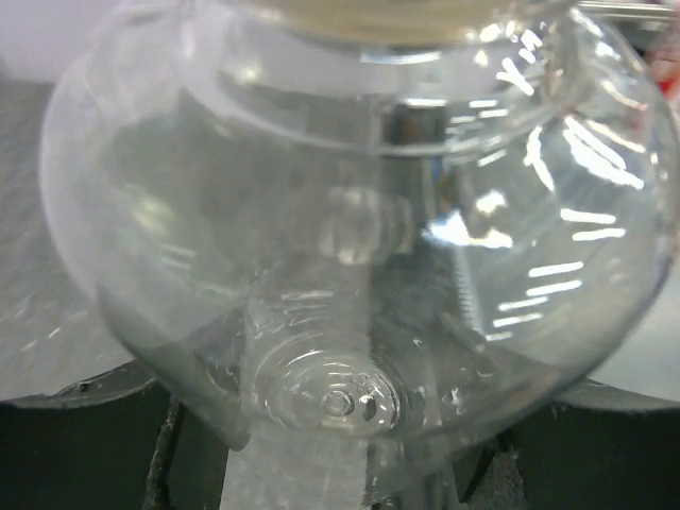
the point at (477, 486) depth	9.7 centimetres.
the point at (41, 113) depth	70.1 centimetres.
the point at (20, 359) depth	43.4 centimetres.
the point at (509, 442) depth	7.8 centimetres.
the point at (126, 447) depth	6.3 centimetres.
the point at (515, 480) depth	7.6 centimetres.
